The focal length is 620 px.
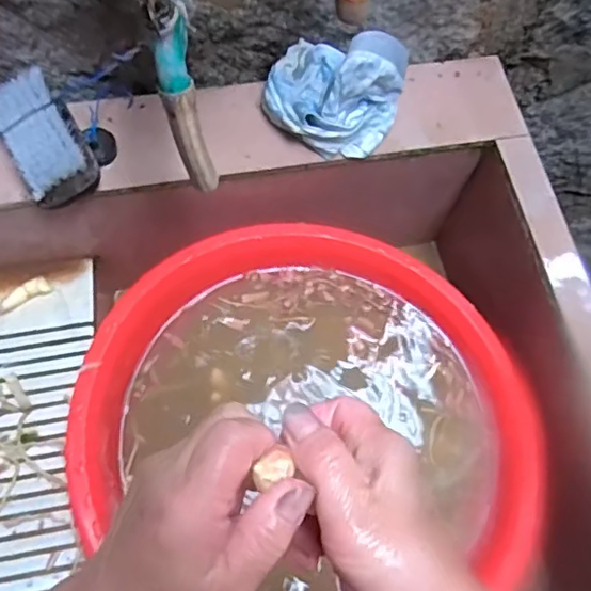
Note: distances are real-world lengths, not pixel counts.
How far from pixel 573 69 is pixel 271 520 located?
2.154 feet

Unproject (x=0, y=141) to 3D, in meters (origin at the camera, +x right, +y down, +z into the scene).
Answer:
(-0.250, -0.130, 0.528)

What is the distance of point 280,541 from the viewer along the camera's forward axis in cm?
25.3

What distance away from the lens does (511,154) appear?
0.585 meters

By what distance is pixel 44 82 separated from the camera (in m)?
0.545

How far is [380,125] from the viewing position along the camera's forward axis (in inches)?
22.57

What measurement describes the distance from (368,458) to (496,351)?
34.9 centimetres

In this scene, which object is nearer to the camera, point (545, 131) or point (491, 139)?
point (491, 139)

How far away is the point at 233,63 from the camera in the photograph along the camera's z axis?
1.988 feet

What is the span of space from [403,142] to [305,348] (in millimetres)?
217

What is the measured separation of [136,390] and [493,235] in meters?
0.388

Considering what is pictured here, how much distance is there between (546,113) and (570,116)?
41mm

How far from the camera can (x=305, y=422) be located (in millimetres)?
272

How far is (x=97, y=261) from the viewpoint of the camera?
659mm

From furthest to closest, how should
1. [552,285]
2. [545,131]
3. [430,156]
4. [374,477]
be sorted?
[545,131], [430,156], [552,285], [374,477]

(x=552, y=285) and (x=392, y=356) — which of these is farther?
(x=392, y=356)

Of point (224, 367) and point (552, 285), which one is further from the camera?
point (224, 367)

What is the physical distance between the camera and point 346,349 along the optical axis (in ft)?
2.009

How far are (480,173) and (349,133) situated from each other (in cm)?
15.6

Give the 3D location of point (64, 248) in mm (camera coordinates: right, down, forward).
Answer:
(-229, -47, 618)

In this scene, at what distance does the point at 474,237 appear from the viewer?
0.685m

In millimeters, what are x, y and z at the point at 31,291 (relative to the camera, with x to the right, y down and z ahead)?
(-259, -4, 611)

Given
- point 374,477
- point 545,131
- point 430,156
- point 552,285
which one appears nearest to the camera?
point 374,477
